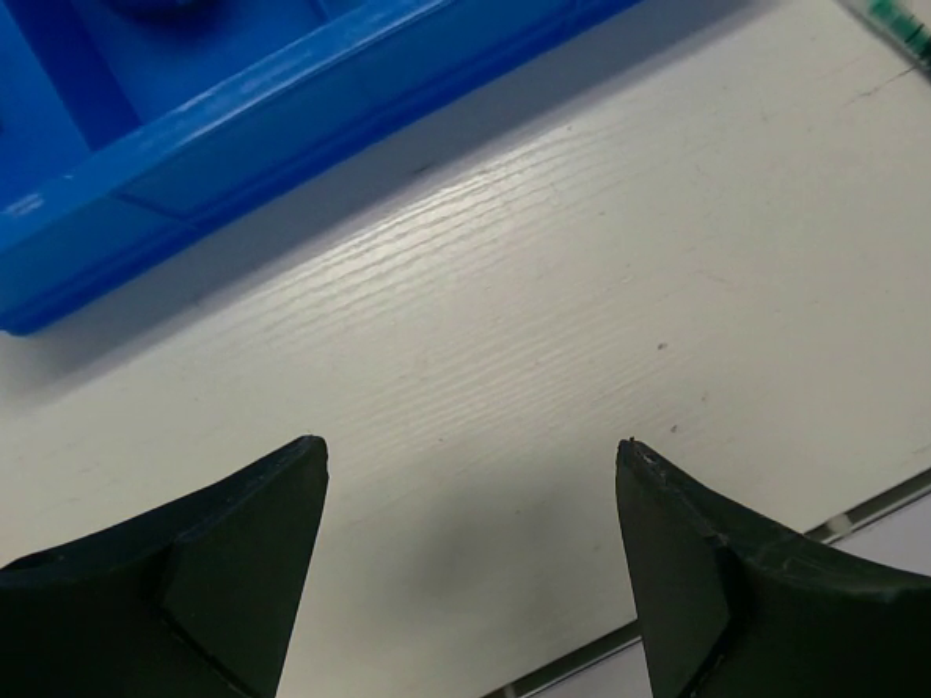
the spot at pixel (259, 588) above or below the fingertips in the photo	below
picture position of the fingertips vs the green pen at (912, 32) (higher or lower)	lower
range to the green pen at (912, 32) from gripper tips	25.1 cm
